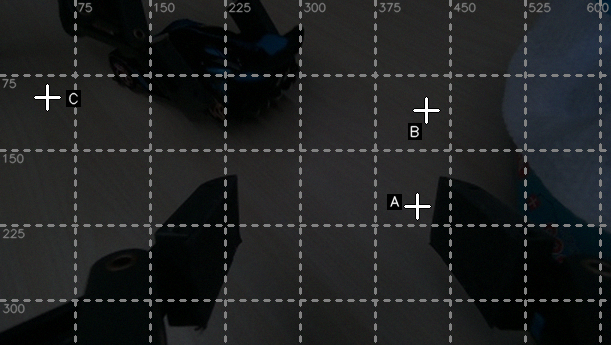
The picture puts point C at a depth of 22cm.
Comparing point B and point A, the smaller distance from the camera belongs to point A.
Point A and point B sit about 8cm from each other.
